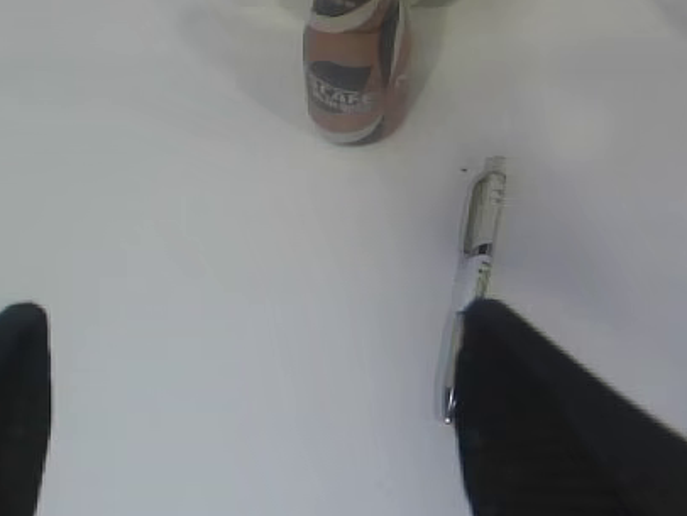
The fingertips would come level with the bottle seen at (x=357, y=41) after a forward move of 11.3 in.
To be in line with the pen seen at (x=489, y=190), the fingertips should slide 5.3 in right.
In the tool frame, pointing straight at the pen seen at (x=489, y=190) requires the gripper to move down.
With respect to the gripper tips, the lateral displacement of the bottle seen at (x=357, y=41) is 2.1 in right.
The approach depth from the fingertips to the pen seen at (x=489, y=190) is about 12.4 in.
